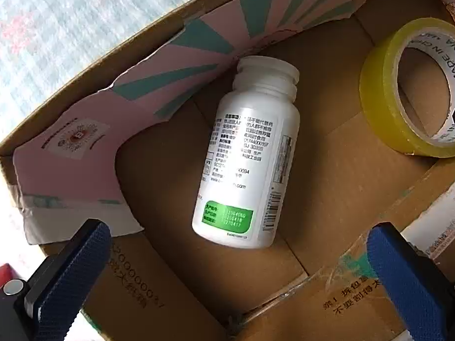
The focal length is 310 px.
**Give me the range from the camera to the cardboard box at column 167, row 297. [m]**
It's roughly 0.163 m from the lens.

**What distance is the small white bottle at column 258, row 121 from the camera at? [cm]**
15.9 cm.

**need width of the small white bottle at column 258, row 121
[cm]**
Around 4.5 cm, I'd say.

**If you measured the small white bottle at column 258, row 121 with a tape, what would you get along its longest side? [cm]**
It measures roughly 10.5 cm.

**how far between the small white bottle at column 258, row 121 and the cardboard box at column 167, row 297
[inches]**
I get 4.6 in.

